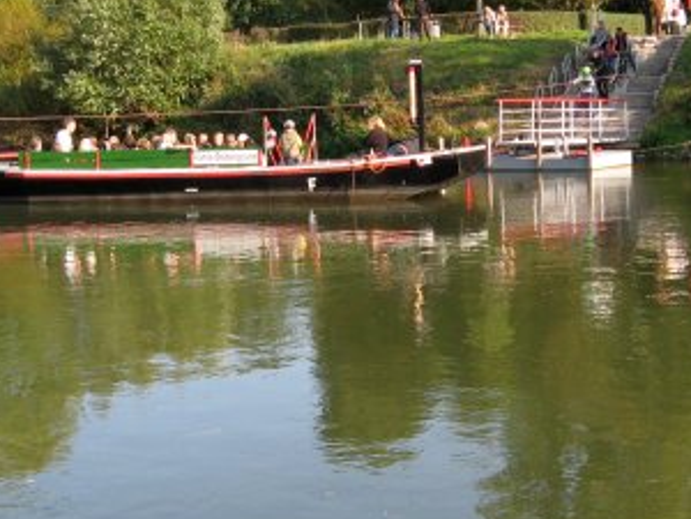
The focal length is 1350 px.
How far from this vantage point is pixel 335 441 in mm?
9703

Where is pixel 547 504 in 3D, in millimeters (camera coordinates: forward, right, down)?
(8180, 1220, 1473)

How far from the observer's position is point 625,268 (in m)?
17.0

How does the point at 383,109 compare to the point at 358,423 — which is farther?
the point at 383,109

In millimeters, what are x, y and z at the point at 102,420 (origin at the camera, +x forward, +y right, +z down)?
(10620, -1869, 1238)

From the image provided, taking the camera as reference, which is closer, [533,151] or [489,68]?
[533,151]

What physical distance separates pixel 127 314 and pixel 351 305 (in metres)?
2.48

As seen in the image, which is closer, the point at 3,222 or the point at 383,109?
the point at 3,222

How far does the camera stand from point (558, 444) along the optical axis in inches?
368

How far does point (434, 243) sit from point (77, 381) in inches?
371

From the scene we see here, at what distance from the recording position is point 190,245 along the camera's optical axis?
2152 cm

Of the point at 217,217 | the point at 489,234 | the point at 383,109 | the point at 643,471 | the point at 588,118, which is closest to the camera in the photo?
the point at 643,471

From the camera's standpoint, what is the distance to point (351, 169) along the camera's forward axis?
26714 mm

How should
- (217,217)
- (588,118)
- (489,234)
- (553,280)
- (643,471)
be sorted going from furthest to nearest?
(588,118), (217,217), (489,234), (553,280), (643,471)

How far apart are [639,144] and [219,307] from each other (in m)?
24.3

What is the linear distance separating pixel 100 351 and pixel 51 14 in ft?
119

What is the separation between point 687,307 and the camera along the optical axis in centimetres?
1405

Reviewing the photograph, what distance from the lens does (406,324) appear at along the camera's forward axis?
13849 mm

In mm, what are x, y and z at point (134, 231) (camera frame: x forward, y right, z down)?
(23879, -3685, -495)

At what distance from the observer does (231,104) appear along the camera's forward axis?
4616 cm

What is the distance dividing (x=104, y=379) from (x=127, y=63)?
34305mm

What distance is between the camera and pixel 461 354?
40.4ft

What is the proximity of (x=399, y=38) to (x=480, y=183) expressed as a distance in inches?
670
